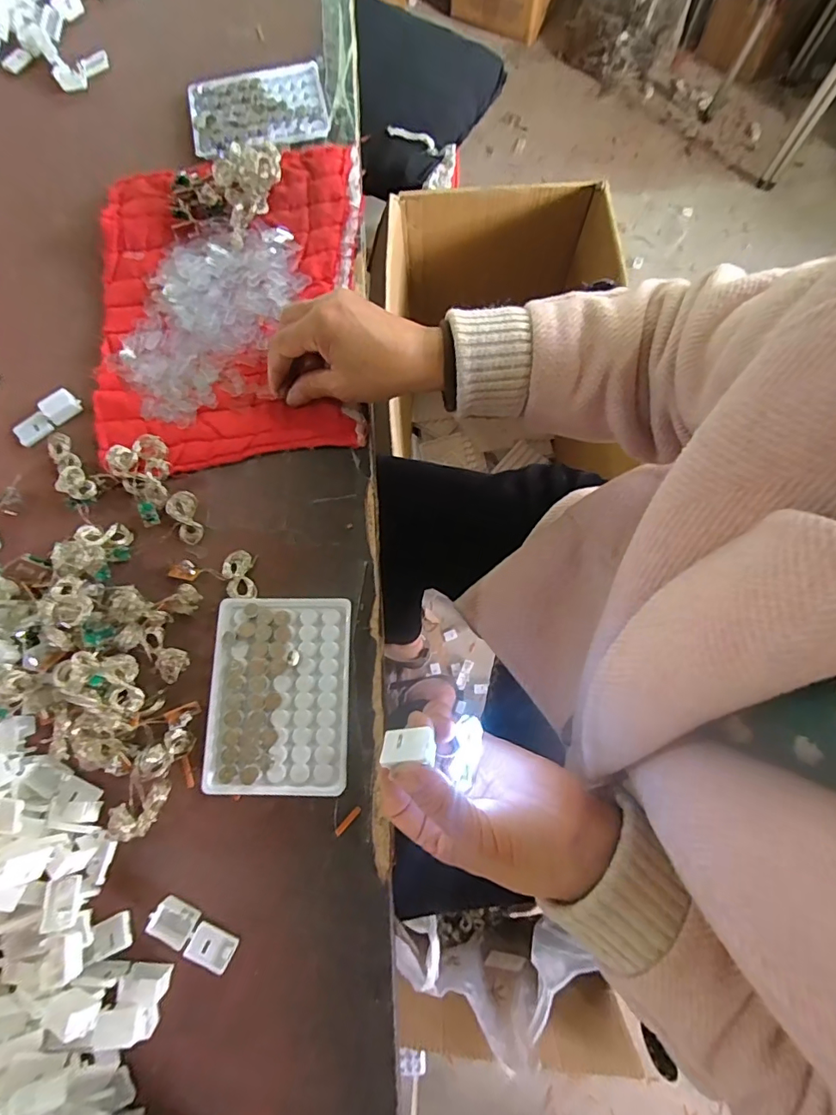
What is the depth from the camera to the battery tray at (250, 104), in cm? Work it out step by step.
Edge pixels: (190, 122), (325, 99)
Real span across the view ≈ 13.3 cm
Apparent span = √((325 − 190)² + (122 − 99)²) = 137 px
Focal length ≈ 490 px
Distance = focal length × real span ÷ apparent span = 490 × 13.3 ÷ 137 = 47.6 cm
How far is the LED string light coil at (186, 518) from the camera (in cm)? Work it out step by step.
Edge pixels: (178, 491), (190, 545)
Real span across the view ≈ 4.3 cm
Apparent span = √((190 − 178)² + (545 − 491)²) = 55 px
Distance = focal length × real span ÷ apparent span = 490 × 4.3 ÷ 55 = 38.3 cm
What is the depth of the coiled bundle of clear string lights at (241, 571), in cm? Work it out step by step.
Edge pixels: (239, 550), (239, 598)
Real span across the view ≈ 3.7 cm
Apparent span = 598 − 550 = 48 px
Distance = focal length × real span ÷ apparent span = 490 × 3.7 ÷ 48 = 37.8 cm
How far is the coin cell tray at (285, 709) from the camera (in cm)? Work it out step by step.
Edge pixels: (275, 598), (275, 795)
Real span across the view ≈ 13.8 cm
Apparent span = 795 − 598 = 197 px
Distance = focal length × real span ÷ apparent span = 490 × 13.8 ÷ 197 = 34.3 cm
